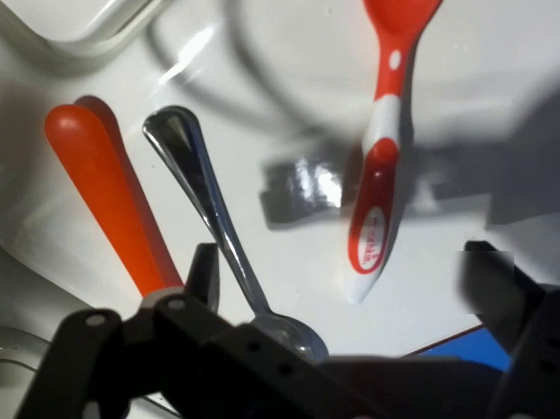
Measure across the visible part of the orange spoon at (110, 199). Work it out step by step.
Actual size ≈ 2.4 cm
Edge pixels: (88, 208), (141, 187)
Apparent size = √((141 − 88)² + (208 − 187)²) = 57 px
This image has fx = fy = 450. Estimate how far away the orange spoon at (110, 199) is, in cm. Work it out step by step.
Distance from the camera = focal length × actual size ÷ apparent size = 450 × 2.4 ÷ 57 = 18.9 cm
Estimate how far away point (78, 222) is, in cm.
20.1
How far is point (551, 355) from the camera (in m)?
0.088
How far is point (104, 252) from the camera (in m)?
0.210
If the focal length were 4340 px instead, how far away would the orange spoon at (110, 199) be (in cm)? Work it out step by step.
Distance from the camera = focal length × actual size ÷ apparent size = 4340 × 2.4 ÷ 57 = 182.7 cm
